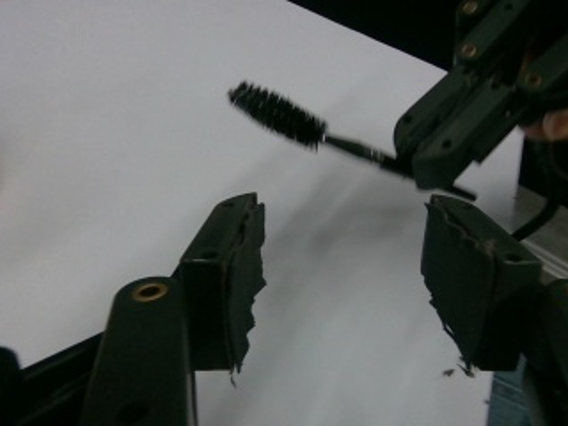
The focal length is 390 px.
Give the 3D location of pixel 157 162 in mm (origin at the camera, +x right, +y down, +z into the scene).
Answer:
(-87, -35, 270)

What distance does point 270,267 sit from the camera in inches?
9.08

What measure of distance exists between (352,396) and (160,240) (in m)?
0.14

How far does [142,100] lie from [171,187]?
10.1 cm

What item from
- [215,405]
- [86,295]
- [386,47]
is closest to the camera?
[215,405]

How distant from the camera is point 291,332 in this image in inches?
8.07

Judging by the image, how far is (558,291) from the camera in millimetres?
62

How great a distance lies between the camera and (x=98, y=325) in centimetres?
18.9

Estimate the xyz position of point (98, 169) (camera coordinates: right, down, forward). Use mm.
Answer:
(-119, -28, 255)

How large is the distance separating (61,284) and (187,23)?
1.078 ft

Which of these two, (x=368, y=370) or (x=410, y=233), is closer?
(x=368, y=370)

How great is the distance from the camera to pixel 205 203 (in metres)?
0.25

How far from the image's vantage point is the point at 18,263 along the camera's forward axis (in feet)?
0.66

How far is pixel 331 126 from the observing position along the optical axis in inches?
13.54

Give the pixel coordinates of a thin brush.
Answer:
(279, 114)

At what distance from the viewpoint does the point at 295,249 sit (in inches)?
9.59

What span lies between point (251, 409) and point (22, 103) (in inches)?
10.27

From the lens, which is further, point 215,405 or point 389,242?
point 389,242
